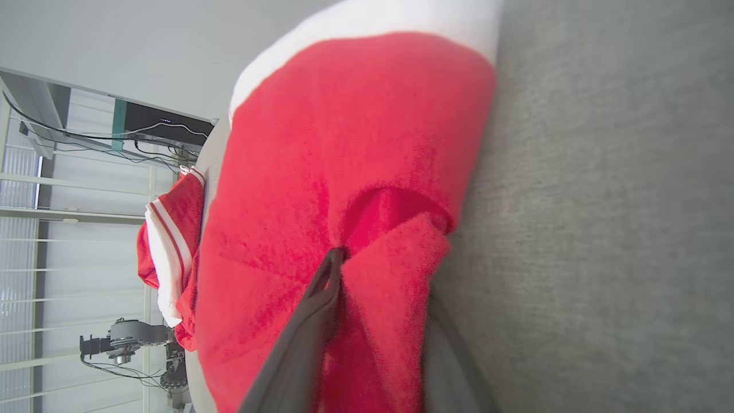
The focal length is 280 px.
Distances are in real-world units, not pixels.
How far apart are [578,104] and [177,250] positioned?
1.265 feet

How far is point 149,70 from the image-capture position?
1.915 feet

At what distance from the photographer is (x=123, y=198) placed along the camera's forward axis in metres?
1.608

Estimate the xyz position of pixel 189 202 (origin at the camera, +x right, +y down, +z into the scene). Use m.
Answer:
(-0.212, -0.033, 0.338)

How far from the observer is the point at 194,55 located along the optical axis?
0.572 metres

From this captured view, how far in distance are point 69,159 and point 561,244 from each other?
2.154m

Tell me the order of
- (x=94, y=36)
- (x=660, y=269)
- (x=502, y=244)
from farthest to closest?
(x=94, y=36) > (x=502, y=244) > (x=660, y=269)

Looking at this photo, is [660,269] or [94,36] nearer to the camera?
[660,269]

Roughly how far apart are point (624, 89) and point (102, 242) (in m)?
2.165

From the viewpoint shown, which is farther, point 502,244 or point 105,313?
point 105,313

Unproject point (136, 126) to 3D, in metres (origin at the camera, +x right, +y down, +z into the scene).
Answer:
(-0.901, -0.405, 1.084)

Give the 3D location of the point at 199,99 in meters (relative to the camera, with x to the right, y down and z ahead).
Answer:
(-0.413, -0.323, 0.692)

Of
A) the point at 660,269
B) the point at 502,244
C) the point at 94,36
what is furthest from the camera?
the point at 94,36

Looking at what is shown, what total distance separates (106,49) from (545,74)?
29.89 inches

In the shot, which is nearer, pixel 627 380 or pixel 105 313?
pixel 627 380

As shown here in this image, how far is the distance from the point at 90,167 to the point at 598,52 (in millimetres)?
2148

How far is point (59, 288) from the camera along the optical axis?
1.449 metres

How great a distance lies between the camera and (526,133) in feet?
0.233

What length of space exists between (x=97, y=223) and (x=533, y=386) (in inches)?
84.31

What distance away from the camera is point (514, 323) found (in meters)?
0.069

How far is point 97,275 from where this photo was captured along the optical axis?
1.550m

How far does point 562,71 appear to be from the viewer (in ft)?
0.217

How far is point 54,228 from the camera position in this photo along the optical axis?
1.412 metres
